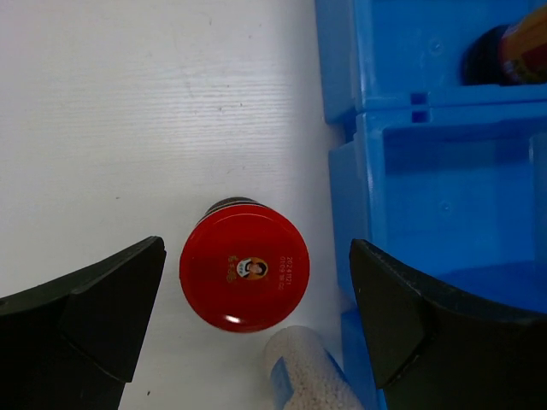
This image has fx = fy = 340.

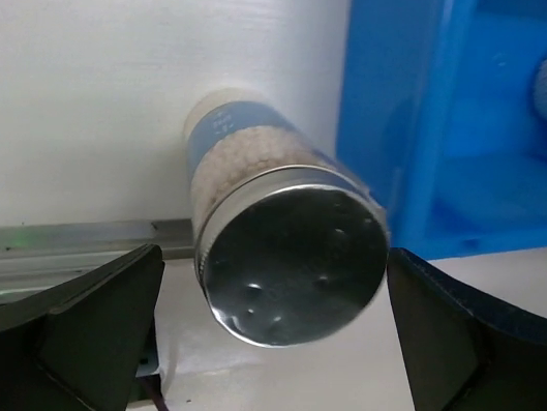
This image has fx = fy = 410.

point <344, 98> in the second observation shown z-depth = 24.6 centimeters.
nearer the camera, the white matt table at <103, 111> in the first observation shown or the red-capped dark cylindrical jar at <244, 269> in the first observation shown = The red-capped dark cylindrical jar.
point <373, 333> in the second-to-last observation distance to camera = 11.7 centimeters.
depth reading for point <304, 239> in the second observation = 11.7 centimeters.
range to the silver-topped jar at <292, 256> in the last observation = 11.9 centimeters.
